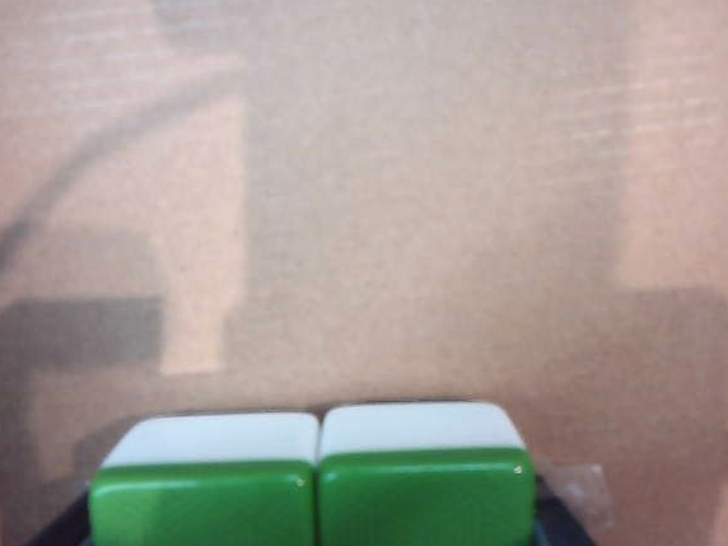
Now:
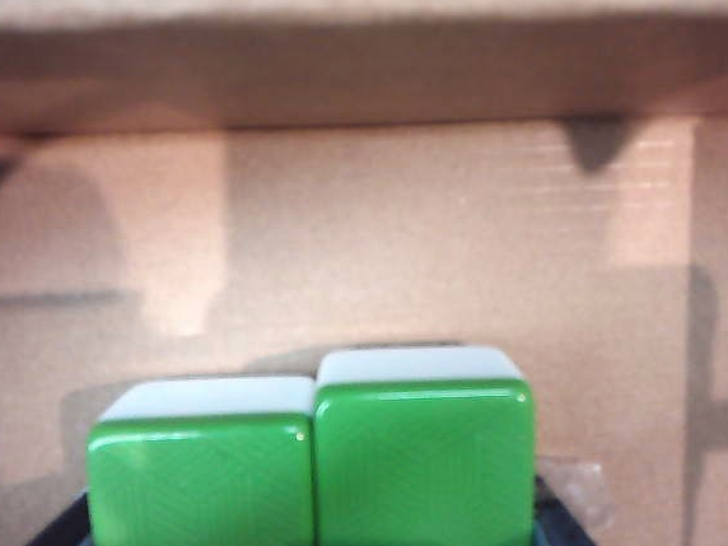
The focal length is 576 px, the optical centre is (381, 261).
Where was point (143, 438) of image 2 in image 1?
moved
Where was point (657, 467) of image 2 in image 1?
[708, 92]
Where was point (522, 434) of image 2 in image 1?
moved
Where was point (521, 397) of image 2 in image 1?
moved
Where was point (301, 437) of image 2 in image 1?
moved
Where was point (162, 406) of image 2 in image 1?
moved
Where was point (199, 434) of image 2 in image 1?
moved
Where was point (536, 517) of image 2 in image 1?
on the gripper
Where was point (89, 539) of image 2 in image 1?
on the gripper
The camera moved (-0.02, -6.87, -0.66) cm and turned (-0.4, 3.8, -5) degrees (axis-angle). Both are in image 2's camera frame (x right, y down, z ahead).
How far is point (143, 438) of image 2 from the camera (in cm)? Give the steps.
In image 1: it moved, so can't triangulate
Depth ≈ 7.9 cm
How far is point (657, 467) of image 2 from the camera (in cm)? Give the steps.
In image 1: (708, 92)
Lens distortion: small
With the camera's turn undone = (708, 92) rotated by (0.4, -3.8, 5) degrees = (673, 120)
Shift in y = 120 - 467 = -347 px
Pixels from centre = 120 - 261 = -141 px
Depth = (focal length * move down - pixels from centre * move ahead) / shift = (576 * (-6.87) - (-141) * (-0.66)) / (-347) = (-3957.12 - 93.06) / (-347) = -4050.18 / (-347) = 11.7 cm
